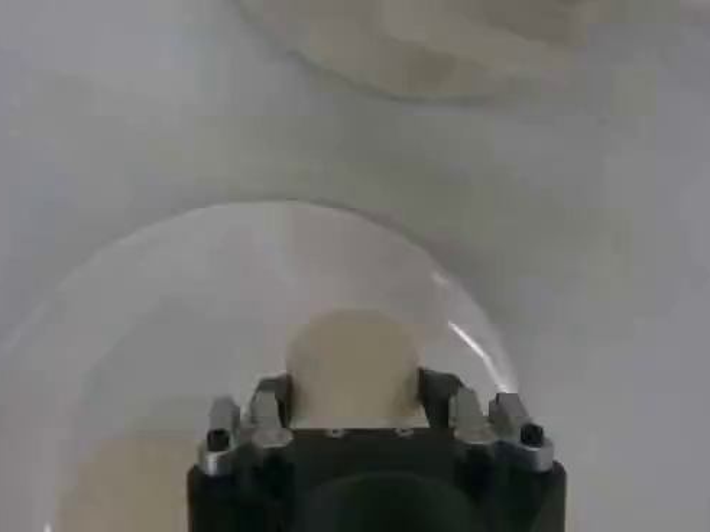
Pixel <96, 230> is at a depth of 23.4 cm.
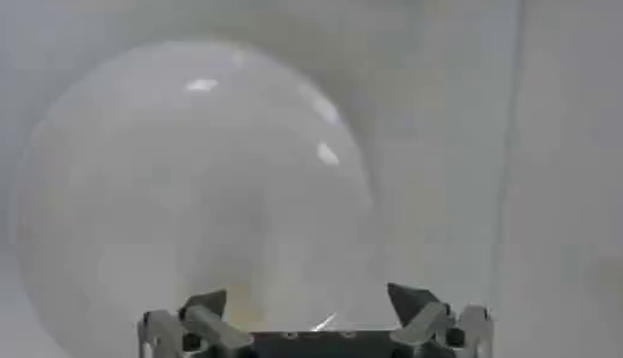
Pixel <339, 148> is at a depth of 41.2 cm.
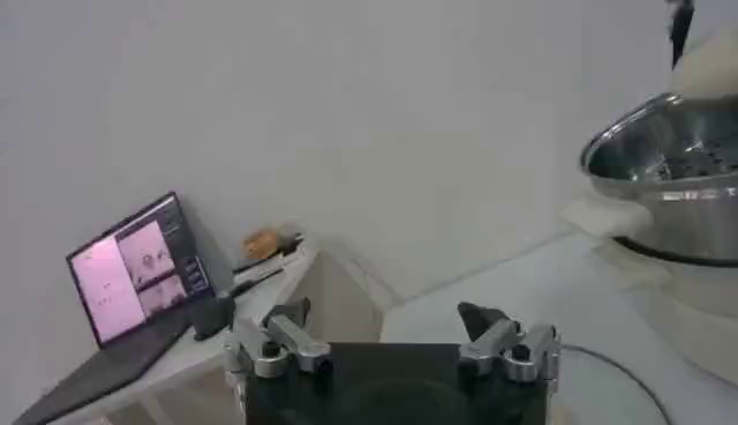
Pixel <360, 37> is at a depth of 66.9 cm.
